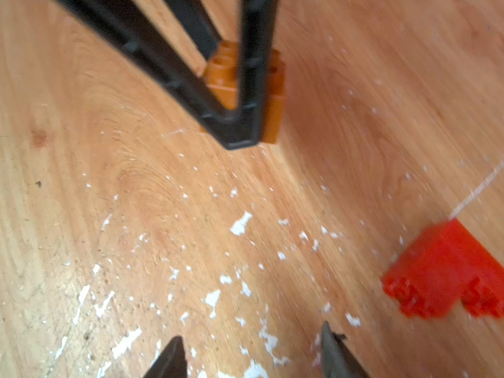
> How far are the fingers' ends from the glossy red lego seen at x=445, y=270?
About 146 mm.
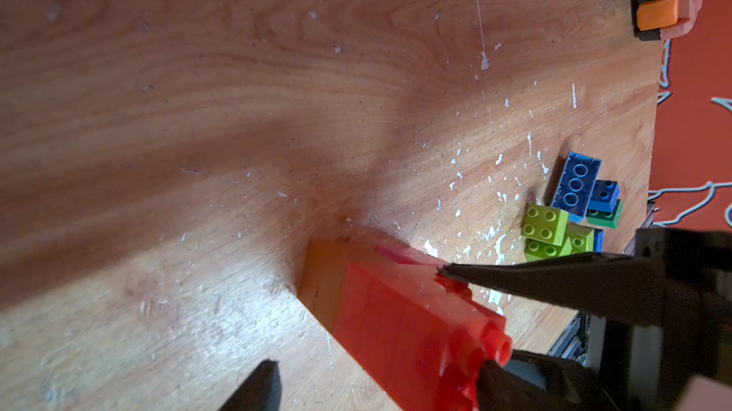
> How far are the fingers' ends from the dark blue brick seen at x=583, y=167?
About 328 mm.
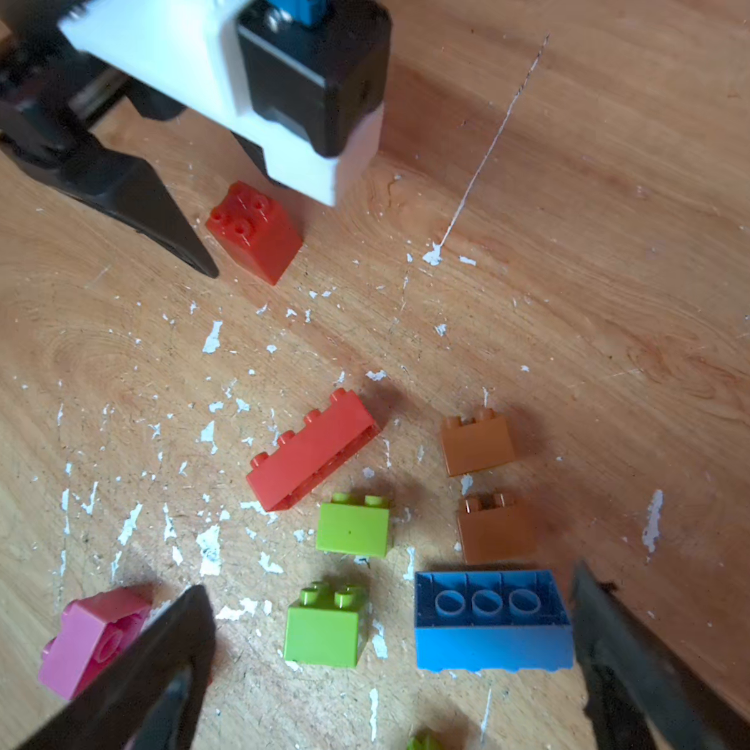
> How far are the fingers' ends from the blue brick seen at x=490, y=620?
About 106 mm.
